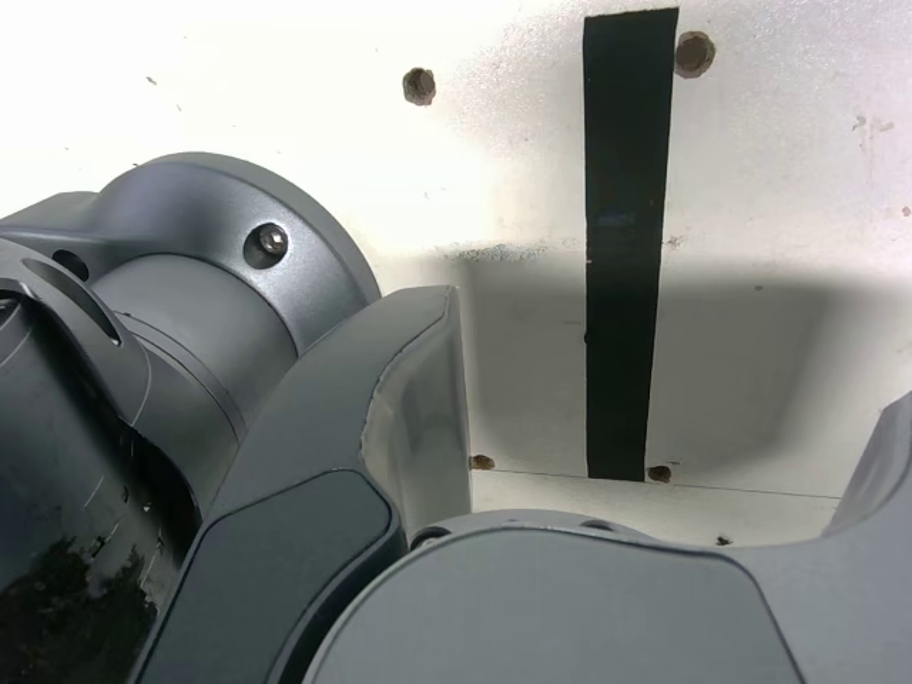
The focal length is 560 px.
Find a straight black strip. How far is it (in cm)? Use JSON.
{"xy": [629, 49], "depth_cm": 12.5}
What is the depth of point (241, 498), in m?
0.073
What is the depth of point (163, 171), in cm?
16.0
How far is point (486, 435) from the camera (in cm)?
20.6
